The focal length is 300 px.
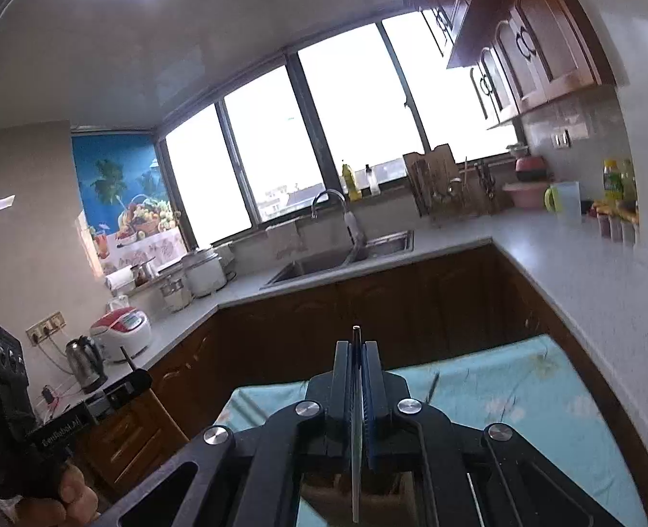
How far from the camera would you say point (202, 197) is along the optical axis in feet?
7.454

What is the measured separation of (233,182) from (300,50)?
1111mm

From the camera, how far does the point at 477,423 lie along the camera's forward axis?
0.379 meters

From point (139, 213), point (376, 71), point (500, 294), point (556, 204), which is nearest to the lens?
point (556, 204)

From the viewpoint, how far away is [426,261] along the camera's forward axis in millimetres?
1195

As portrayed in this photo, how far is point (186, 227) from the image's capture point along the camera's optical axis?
2.351 metres

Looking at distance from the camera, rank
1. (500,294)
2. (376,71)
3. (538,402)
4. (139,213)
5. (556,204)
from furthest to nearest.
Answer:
(139,213) > (376,71) > (500,294) > (556,204) > (538,402)

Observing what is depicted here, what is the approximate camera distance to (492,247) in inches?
42.86

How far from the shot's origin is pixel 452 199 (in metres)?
1.412

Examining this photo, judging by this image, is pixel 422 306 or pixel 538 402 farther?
pixel 422 306

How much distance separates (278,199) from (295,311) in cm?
97.8

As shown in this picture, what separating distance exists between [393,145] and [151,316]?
1915 mm

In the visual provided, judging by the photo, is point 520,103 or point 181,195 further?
point 181,195

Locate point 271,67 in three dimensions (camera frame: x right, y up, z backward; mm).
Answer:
(-409, 1413, -1788)

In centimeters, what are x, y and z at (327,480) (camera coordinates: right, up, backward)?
(-0.2, -24.8, -27.6)

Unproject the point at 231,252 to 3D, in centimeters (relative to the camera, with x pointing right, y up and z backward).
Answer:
(-68.8, 8.4, -213.5)

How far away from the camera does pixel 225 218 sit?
2262 mm

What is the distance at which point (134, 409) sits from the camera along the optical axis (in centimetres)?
92.3

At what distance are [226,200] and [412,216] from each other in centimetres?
141.2

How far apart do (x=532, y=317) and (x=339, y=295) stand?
0.844m

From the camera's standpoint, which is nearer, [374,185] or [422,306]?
[422,306]

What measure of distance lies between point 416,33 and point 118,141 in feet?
7.534

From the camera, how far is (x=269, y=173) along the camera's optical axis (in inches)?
81.75
